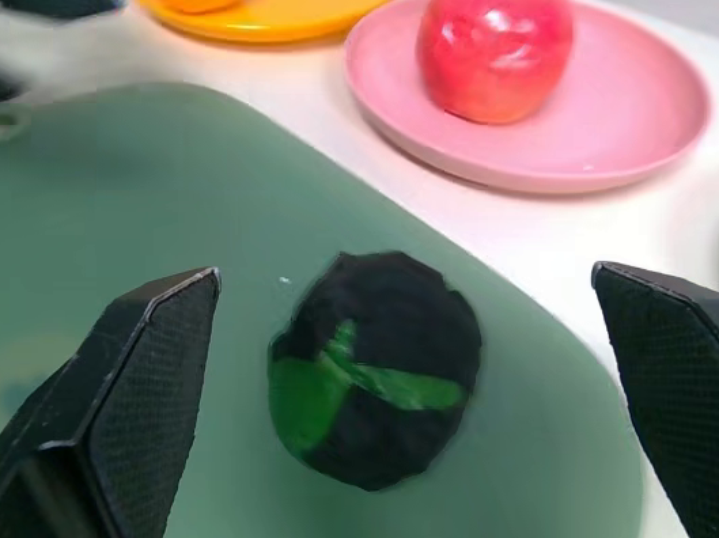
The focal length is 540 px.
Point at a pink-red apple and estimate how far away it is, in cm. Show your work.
Pixel: (495, 34)
Edges: (426, 13), (565, 68)
Size in pixels = √((565 - 426)² + (68 - 13)²) = 149 px
True size ≈ 7.5 cm
Distance from the camera = focal length · true size / size in pixels = 540 · 7.5 / 149 = 27.2 cm
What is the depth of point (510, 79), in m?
0.264
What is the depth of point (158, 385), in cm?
7.3
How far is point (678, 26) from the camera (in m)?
0.387
